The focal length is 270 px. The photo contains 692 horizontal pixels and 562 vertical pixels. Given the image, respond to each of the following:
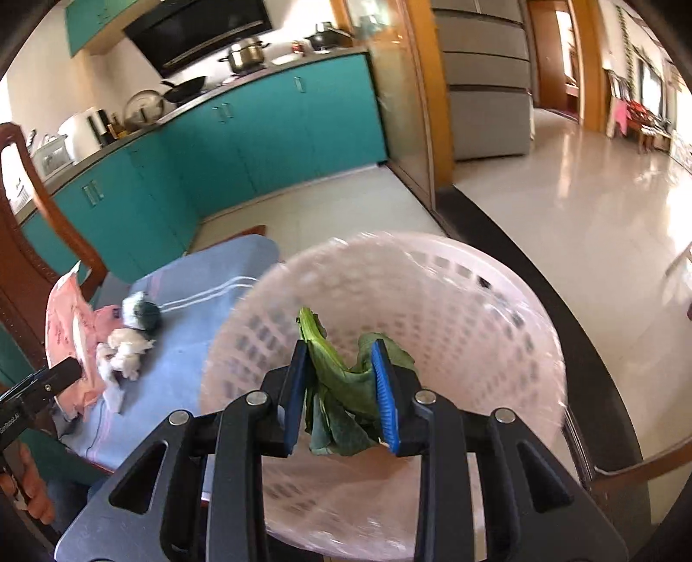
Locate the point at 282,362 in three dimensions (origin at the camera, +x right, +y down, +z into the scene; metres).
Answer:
(-0.067, 0.090, 0.279)

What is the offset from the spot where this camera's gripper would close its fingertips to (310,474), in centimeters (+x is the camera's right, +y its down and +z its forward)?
(-2.9, 13.0, 5.5)

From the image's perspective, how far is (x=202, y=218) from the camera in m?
1.586

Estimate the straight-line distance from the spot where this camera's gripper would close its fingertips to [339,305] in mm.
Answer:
177

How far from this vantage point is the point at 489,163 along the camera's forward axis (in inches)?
55.19

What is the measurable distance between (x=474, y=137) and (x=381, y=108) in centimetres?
59.0

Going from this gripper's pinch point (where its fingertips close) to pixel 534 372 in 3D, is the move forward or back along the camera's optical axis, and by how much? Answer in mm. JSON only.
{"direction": "forward", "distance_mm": 26}

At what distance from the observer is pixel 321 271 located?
0.911ft

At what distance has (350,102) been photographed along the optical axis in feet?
4.141

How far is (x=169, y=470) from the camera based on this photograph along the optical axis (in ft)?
0.135

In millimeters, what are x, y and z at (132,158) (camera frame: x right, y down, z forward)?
(-1030, -598, 890)

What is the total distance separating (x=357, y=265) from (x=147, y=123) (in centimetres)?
181.8

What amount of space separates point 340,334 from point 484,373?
6.96 inches

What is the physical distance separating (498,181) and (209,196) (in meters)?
1.738

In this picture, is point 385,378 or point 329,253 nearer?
point 385,378

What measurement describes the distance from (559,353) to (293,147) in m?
1.579

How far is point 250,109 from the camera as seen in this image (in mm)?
1193

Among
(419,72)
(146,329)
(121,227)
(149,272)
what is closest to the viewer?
(146,329)

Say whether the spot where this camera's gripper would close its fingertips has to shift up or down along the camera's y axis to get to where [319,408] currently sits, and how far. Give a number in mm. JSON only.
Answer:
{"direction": "down", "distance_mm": 19}

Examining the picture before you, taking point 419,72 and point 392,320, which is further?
point 419,72

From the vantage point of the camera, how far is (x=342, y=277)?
0.288 meters

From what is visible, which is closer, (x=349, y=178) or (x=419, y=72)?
(x=419, y=72)

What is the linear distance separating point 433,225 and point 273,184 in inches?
39.88

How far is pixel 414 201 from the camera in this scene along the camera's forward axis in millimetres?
1223

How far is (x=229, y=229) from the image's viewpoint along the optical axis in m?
1.443

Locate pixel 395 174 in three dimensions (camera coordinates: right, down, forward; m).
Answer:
(0.311, -0.635, 1.476)

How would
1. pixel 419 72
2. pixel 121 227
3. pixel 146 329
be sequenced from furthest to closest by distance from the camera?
pixel 121 227
pixel 419 72
pixel 146 329
